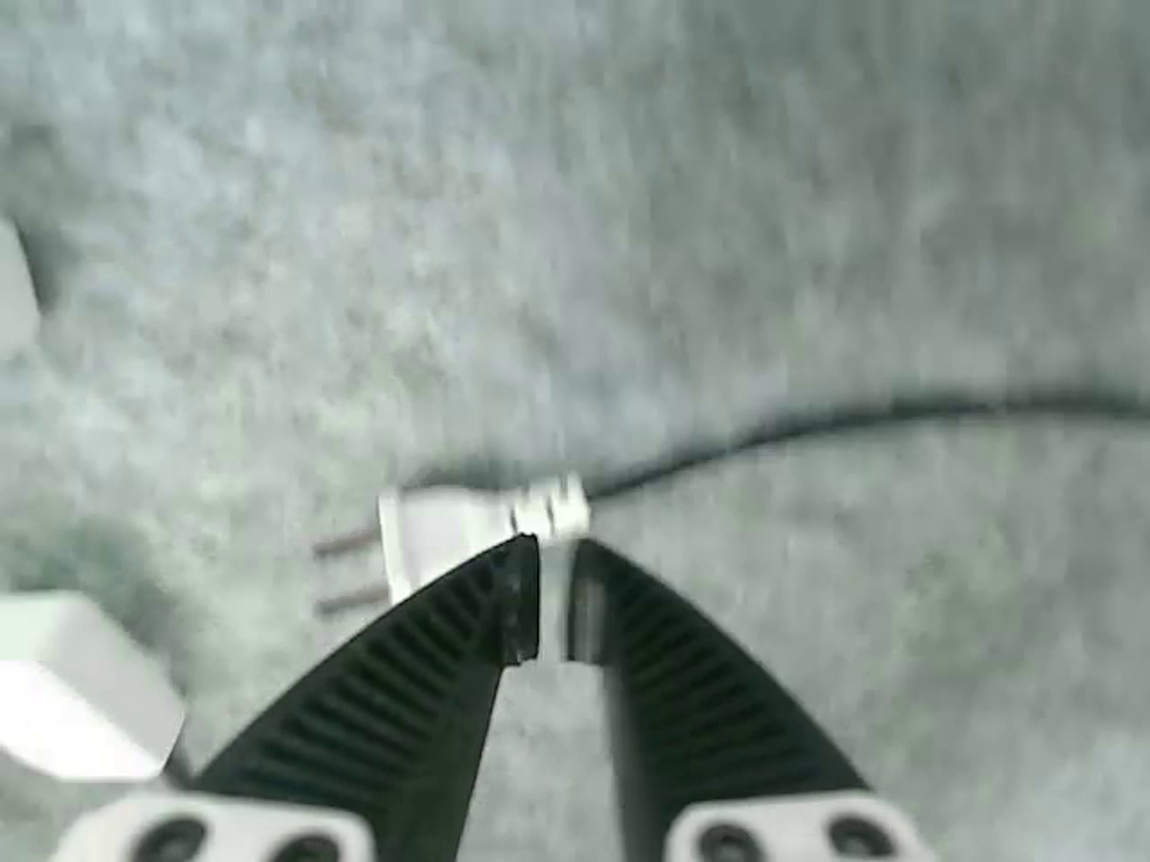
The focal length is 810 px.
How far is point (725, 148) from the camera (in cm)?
12.8
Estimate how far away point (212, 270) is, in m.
0.145
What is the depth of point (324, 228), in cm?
13.9
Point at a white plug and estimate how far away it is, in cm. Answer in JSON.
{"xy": [94, 710], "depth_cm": 18.2}
